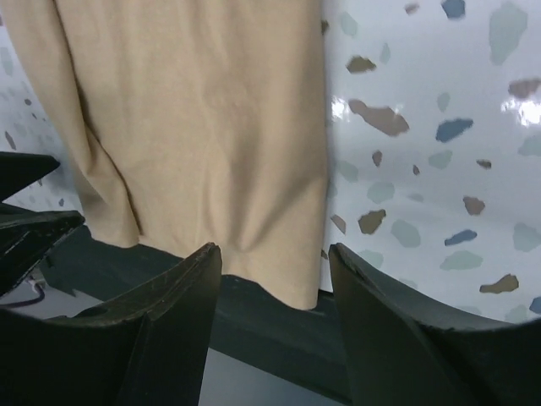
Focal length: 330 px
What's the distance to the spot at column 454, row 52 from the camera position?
Approximately 13.5 cm
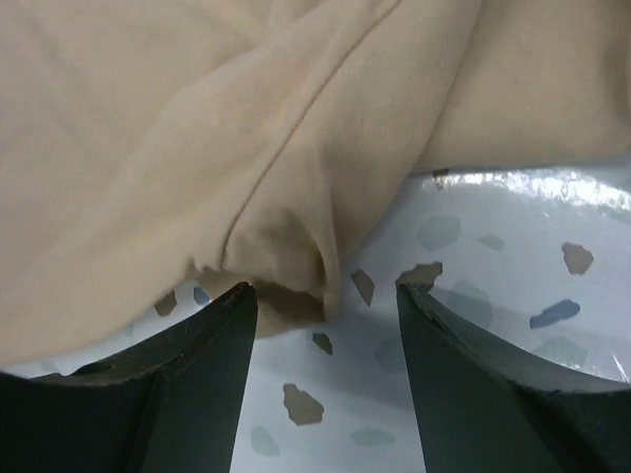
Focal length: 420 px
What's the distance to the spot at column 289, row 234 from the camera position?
Approximately 12.0 cm
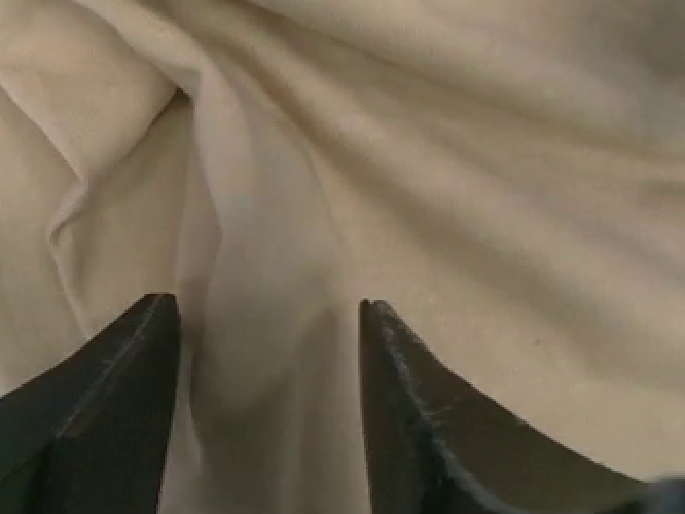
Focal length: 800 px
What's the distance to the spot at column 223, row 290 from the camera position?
Approximately 14.4 cm
